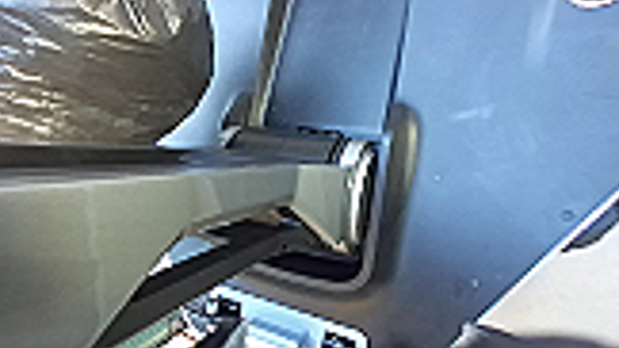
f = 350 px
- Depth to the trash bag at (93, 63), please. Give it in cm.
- Approximately 25.6 cm
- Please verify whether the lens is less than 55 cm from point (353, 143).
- Yes
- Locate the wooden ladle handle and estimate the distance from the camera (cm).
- Not in the image
